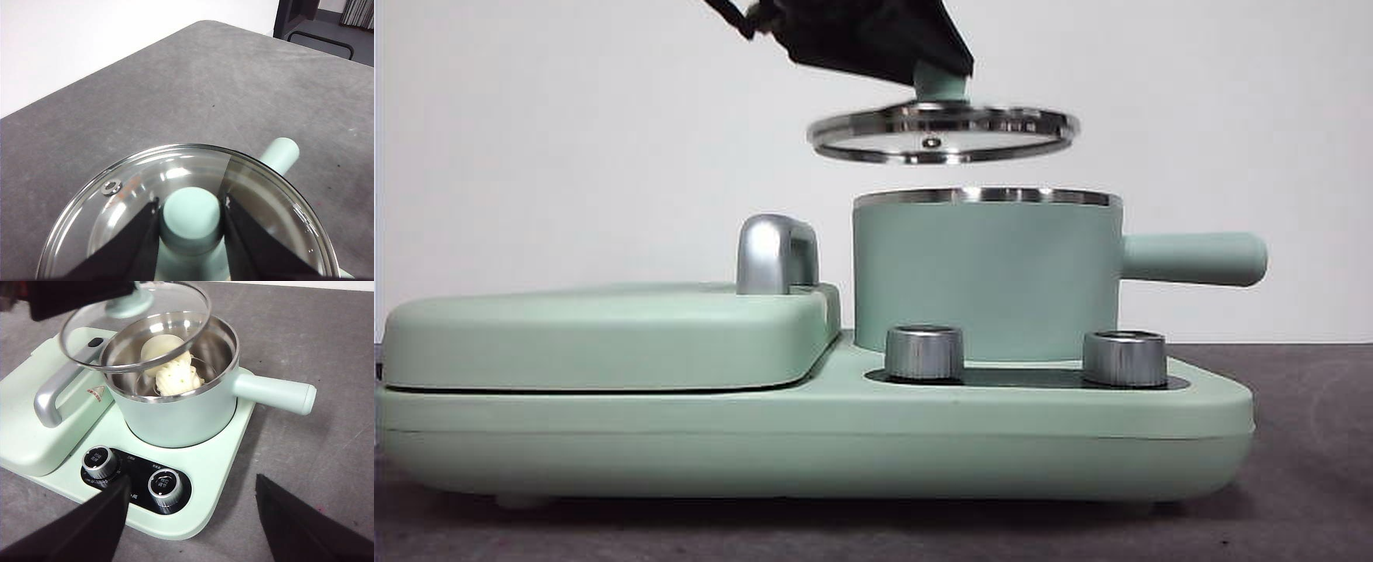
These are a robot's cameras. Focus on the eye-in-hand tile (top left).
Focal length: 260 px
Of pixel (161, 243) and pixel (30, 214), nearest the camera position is pixel (161, 243).
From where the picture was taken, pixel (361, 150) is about 44.4 centimetres away.
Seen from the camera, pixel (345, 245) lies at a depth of 33.0 centimetres.
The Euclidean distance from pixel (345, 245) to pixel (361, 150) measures 18.5 centimetres.
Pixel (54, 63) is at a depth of 53.0 centimetres.
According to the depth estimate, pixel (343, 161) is 42.7 centimetres from the camera.
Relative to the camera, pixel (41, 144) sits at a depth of 44.7 centimetres.
